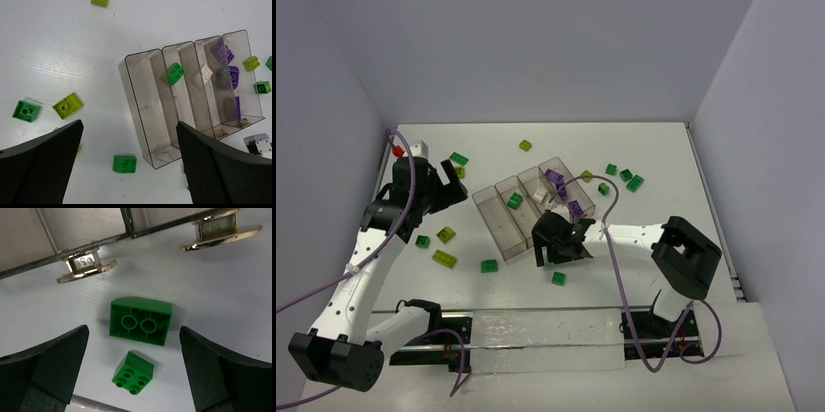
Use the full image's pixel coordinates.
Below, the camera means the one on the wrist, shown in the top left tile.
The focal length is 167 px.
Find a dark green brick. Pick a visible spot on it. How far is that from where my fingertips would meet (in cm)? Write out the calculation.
Where the fingertips would meet: pixel (128, 122), depth ≈ 14.9 cm
Dark green brick: pixel (125, 163), depth ≈ 35.2 cm
Ahead = object depth - fingertip depth = 35.2 - 14.9 = 20.3 cm
Right of the fingertips ≈ -1.5 cm
Down from the fingertips ≈ 11.1 cm
Straight-line distance = √(ahead² + right² + down²) = √(20.3² + (-1.5)² + 11.1²) = 23.2 cm
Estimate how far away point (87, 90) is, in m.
0.34
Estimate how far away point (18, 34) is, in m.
0.30
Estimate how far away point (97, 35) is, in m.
0.34
